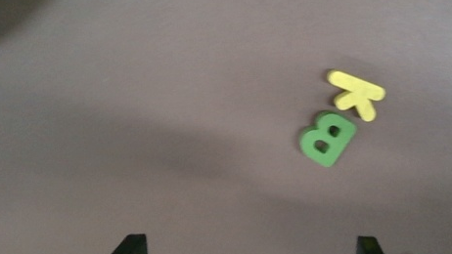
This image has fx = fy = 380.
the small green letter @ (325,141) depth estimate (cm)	22.5
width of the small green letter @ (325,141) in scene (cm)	2.4
